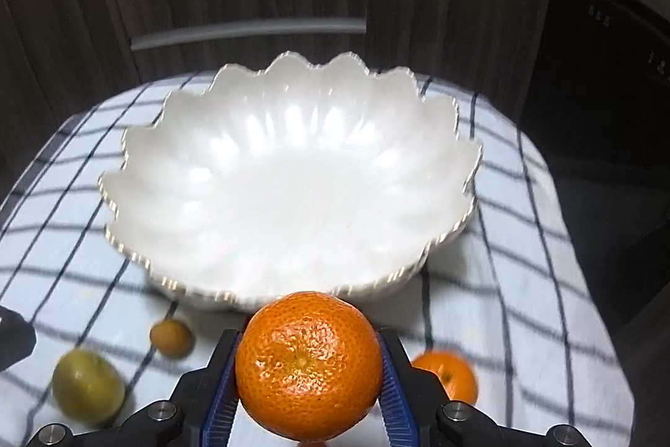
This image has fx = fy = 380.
- Suppose the mandarin at x=307, y=365 and the green-yellow fruit at x=89, y=385 swapped spots. In the image, which side of the mandarin at x=307, y=365 would the green-yellow fruit at x=89, y=385 then be on: left or right?
- right
- Suppose you skip the mandarin at x=307, y=365 except when it is farther from the camera than the small brown fruit at x=171, y=337. Do you skip the mandarin at x=307, y=365?
- yes
- If this photo were placed immediately to the left of another photo, would the white scalloped bowl at x=446, y=155 be closer to the join than to this photo's outer edge?
- yes
- Which would a tape measure from the camera show a bigger reading for, the green-yellow fruit at x=89, y=385 or the mandarin at x=307, y=365?
- the green-yellow fruit
- Looking through the back of a transparency of this image, is the green-yellow fruit at x=89, y=385 on the left or right of the mandarin at x=307, y=365?
- right
